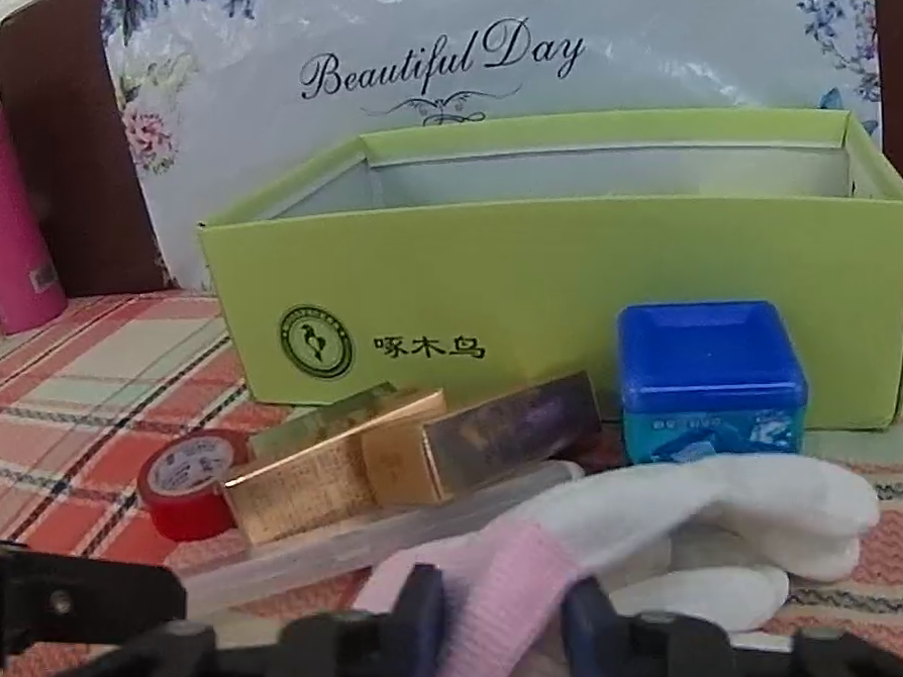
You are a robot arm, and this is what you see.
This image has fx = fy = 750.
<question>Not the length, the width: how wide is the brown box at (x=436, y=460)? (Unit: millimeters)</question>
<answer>22 mm</answer>
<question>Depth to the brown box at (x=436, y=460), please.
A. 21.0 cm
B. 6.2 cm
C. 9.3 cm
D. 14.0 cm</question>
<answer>A.</answer>
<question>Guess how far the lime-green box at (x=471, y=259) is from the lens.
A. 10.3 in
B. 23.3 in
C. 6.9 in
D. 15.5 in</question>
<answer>A.</answer>
